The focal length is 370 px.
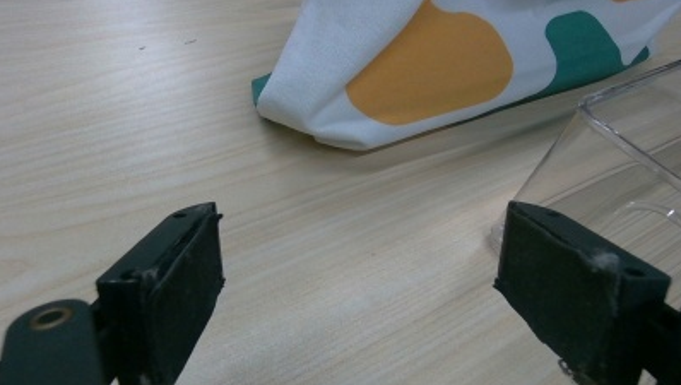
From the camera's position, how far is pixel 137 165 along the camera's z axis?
0.618 ft

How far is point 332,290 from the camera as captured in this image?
15.9 centimetres

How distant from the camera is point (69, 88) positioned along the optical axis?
220 mm

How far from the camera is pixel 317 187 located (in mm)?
195

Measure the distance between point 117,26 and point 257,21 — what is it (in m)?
0.104

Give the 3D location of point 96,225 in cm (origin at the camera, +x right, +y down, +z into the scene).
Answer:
(-10.9, 1.5, 16.3)

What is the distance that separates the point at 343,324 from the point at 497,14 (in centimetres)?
19.1

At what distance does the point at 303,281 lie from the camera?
0.522 ft

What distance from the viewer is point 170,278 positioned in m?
0.068

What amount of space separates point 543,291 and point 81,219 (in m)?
0.181

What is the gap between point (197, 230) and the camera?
3.24 inches

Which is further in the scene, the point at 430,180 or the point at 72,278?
the point at 430,180

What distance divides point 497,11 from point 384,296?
0.175m

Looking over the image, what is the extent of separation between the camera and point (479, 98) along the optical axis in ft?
0.719

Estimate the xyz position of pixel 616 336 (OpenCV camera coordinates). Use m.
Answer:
(0.049, 0.025, 0.066)

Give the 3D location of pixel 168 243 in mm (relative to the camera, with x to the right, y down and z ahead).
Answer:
(-34, 10, 73)

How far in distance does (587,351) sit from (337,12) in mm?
167

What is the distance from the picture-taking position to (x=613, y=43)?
0.873 feet

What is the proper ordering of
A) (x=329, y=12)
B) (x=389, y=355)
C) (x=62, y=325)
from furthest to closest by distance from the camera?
(x=329, y=12)
(x=389, y=355)
(x=62, y=325)

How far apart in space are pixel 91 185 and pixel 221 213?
2.56 inches

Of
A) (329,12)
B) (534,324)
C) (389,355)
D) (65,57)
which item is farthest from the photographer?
(65,57)

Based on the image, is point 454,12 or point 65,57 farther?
point 65,57

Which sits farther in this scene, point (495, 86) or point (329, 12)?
point (495, 86)
